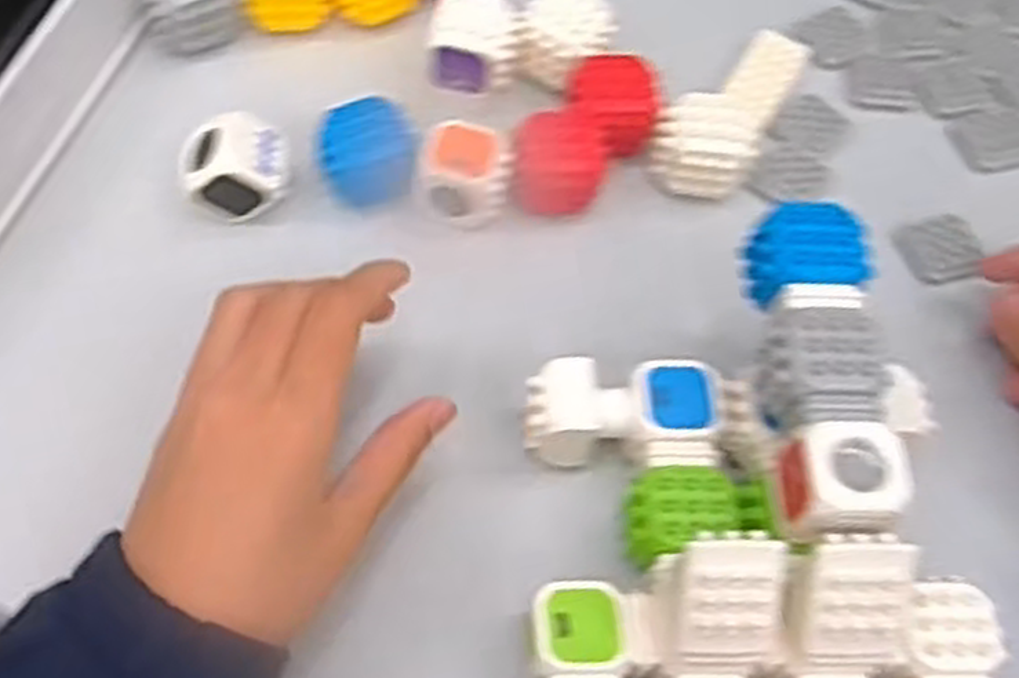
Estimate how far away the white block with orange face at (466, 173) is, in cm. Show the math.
Endpoints: (464, 120), (464, 226)
Physical size ≈ 4.3 cm
Size in the image = 226 − 120 = 106 px
Focal length ≈ 1100 px
Distance from the camera = focal length × physical size ÷ size in the image = 1100 × 4.3 ÷ 106 = 44.6 cm
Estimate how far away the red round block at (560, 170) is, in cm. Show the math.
Endpoints: (562, 106), (562, 219)
Physical size ≈ 4.6 cm
Size in the image = 219 − 106 = 113 px
Distance from the camera = focal length × physical size ÷ size in the image = 1100 × 4.6 ÷ 113 = 44.8 cm
